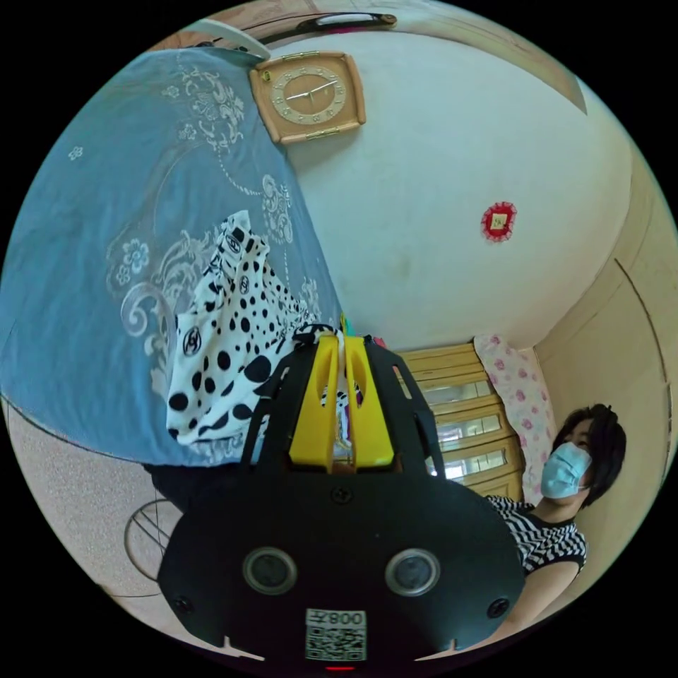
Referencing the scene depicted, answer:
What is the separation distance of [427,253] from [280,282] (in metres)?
1.033

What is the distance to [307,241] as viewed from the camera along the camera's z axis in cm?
84.0

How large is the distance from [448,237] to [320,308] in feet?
2.966

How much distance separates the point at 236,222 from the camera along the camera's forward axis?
309 millimetres

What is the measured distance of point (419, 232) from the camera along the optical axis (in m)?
1.011

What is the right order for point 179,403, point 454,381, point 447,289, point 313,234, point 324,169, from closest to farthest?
point 179,403 → point 324,169 → point 313,234 → point 447,289 → point 454,381

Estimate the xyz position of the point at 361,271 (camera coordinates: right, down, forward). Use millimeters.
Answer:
(125, -494, 1285)

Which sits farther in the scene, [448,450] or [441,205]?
[448,450]

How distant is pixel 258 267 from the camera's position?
417 mm

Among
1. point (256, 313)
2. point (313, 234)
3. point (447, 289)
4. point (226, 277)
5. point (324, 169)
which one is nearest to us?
point (226, 277)

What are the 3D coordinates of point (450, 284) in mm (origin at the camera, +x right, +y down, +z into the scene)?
(847, -472, 1374)

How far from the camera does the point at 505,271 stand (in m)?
1.197

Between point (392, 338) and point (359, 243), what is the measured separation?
47.22 inches

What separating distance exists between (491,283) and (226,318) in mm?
1830

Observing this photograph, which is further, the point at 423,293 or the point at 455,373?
the point at 455,373

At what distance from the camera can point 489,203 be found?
2.541ft

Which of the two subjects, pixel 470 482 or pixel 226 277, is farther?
pixel 470 482

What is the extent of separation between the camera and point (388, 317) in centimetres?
175.3

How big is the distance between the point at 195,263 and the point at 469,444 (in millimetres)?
2366

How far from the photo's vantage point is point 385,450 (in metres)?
0.064

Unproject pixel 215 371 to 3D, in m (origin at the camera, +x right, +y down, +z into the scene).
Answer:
(-0.202, 0.042, 0.276)

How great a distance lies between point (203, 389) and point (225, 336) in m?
0.100

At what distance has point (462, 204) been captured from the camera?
820 millimetres
